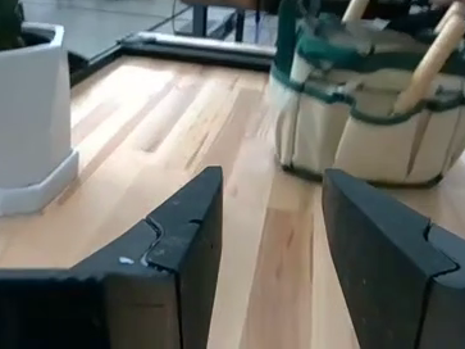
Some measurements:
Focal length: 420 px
* **left-right and up-down from the gripper's centerline to the round wooden tool handle @ x=451, y=35 (centimetres):** right 17 and up 0
* **the round wooden tool handle @ x=451, y=35 along-axis offset from the gripper tips (centimetres):** 26
